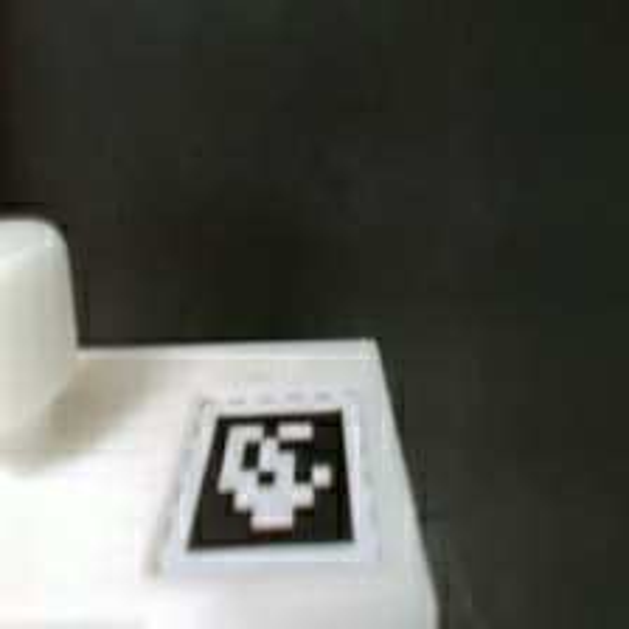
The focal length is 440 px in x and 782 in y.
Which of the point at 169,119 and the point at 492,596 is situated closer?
the point at 169,119

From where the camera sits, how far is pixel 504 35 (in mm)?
128

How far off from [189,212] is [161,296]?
18 millimetres

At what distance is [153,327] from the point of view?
0.472 ft

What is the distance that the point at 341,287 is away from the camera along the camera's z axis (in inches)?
5.57

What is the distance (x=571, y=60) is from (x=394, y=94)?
0.051 metres

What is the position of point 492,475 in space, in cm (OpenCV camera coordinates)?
(5.9, 3.2, 15.2)

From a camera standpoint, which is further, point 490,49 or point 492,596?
point 492,596

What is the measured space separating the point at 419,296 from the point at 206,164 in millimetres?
71

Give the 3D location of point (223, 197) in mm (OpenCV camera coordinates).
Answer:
(-30, -19, 137)

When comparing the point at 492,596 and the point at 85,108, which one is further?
the point at 492,596

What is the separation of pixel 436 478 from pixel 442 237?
0.048 m

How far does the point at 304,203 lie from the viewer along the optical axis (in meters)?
0.137

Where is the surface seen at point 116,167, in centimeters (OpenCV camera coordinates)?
(-6.2, -2.4, 13.5)

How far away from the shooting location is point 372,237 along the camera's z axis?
0.455 ft

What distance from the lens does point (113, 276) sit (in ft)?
0.463

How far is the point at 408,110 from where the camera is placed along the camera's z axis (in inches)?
5.20

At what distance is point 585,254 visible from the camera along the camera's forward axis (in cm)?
13.9

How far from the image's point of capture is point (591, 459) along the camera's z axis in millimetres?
151

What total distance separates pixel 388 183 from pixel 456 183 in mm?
20
